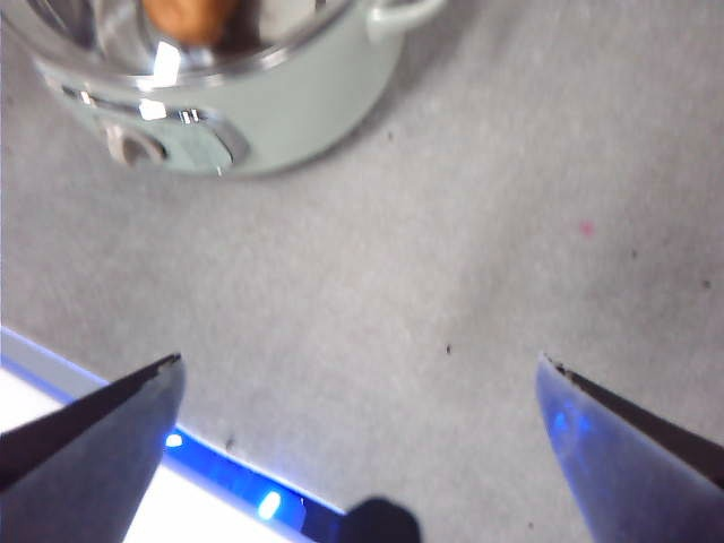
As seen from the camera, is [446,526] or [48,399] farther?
[48,399]

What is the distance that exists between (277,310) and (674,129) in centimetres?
32.8

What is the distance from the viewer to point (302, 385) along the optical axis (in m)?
0.362

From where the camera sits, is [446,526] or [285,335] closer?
[446,526]

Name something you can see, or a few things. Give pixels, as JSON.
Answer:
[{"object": "orange-brown oval potato", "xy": [187, 13]}]

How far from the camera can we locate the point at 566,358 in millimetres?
360

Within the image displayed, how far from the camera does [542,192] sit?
15.05 inches

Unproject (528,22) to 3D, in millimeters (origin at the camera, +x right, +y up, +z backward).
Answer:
(126, 198, -408)

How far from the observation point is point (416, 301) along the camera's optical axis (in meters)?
0.370

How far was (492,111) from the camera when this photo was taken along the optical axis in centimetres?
39.5

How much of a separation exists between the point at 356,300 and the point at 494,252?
10.7 centimetres

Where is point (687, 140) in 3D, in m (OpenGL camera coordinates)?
(0.238, 0.097, -0.386)

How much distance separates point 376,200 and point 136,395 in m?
0.310

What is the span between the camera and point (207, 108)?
273mm

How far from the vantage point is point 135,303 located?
0.376 meters

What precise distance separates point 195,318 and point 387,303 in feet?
0.461

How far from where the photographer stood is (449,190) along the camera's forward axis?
38.5cm

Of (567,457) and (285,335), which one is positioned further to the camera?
(285,335)
